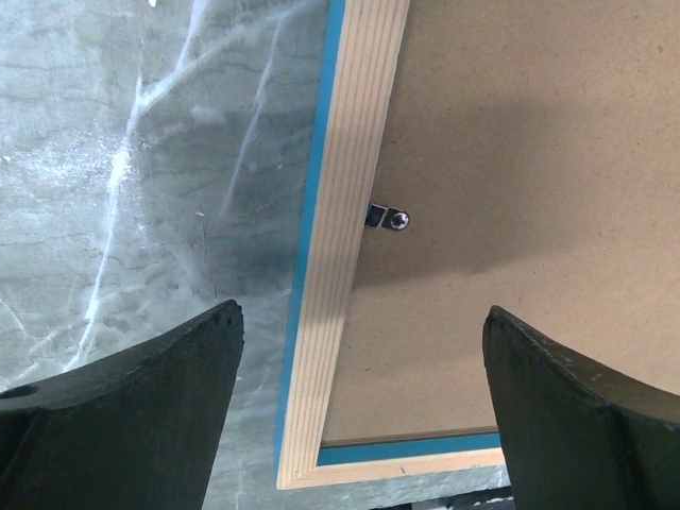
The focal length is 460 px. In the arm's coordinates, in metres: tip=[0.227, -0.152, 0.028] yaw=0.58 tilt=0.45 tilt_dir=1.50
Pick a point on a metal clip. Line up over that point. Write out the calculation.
Metal clip: pixel (389, 219)
Spot straight below the gripper: (352, 287)
Gap right in the picture: about 0.013 m
Gap up in the picture: about 0.024 m
Picture right, in the arm's axes = (cos(yaw), sin(yaw)) = (cos(0.58), sin(0.58)) = (0.836, 0.548)
Picture up, in the arm's axes = (-sin(yaw), cos(yaw)) = (-0.548, 0.836)
Move = gap right * picture right + gap up * picture up = 0.013 * (0.836, 0.548) + 0.024 * (-0.548, 0.836) = (-0.002, 0.027) m
Goal = tip + move = (0.227, -0.152) + (-0.002, 0.027) = (0.225, -0.125) m
Length of the move = sqrt((-0.002)^2 + 0.027^2) = 0.027 m
Lined up to begin with (within 0.02 m)? 0.027 >= 0.02, so no
